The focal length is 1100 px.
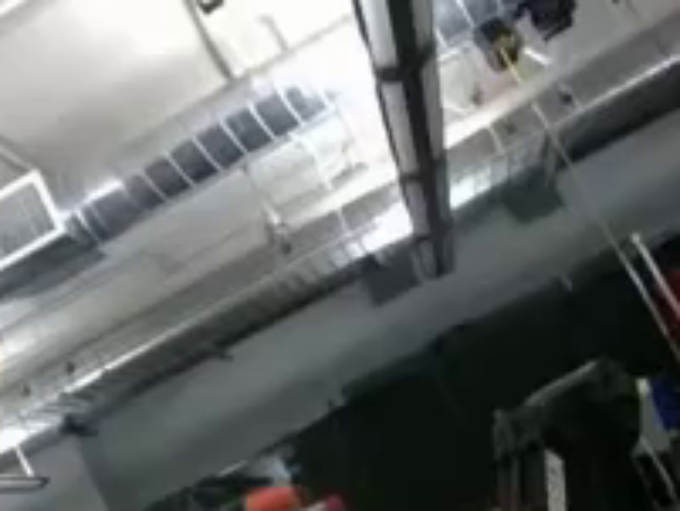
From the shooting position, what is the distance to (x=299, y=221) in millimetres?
4790

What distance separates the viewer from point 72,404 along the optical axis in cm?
461.1

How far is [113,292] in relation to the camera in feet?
15.405

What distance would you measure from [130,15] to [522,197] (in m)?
1.962

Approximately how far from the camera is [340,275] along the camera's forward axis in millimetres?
4793

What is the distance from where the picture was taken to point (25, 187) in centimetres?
400.5

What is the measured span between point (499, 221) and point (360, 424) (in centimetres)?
105.8

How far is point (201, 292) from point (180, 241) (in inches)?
9.21

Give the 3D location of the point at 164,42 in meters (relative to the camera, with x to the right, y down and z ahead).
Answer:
(-0.610, -0.717, 3.780)

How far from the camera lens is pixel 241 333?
4746 mm

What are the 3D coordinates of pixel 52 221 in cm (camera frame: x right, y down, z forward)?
(-105.8, -12.7, 394.7)

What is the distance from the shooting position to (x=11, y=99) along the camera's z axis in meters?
3.622

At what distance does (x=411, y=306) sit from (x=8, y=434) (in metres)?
1.817

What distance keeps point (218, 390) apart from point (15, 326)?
933 millimetres

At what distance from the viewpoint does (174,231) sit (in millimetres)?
4634

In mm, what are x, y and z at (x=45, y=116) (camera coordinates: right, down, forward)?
(-1031, -483, 3787)

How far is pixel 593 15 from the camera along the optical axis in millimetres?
4581
